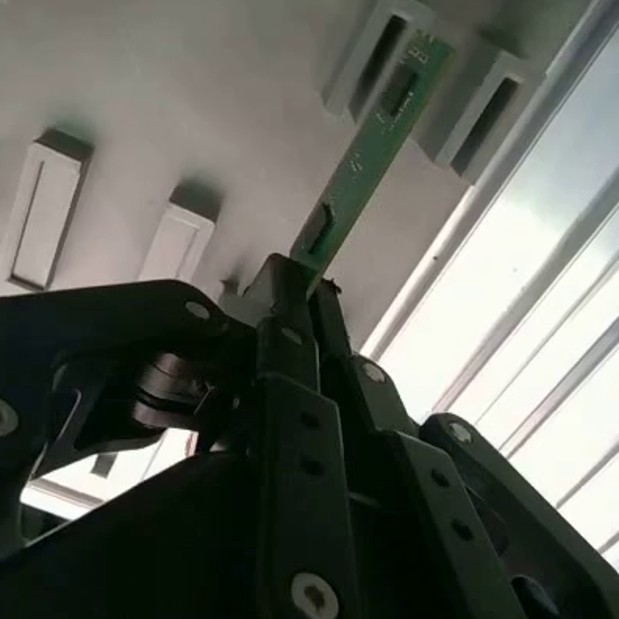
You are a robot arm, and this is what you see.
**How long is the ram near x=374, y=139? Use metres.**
0.062 m

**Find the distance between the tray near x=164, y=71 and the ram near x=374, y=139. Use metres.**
0.077 m

